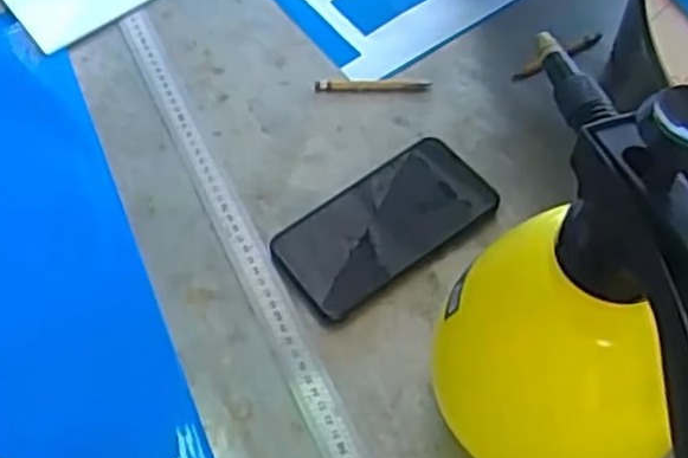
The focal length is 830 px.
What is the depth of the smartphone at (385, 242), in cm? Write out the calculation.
Edge pixels: (295, 288), (471, 168)
Real size parallel to the image plane ~ 16.1 cm
Size in pixels = sqrt((471 - 295)**2 + (288 - 168)**2) = 213 px
Depth = focal length * real size / size in pixels = 830 * 16.1 / 213 = 62.7 cm
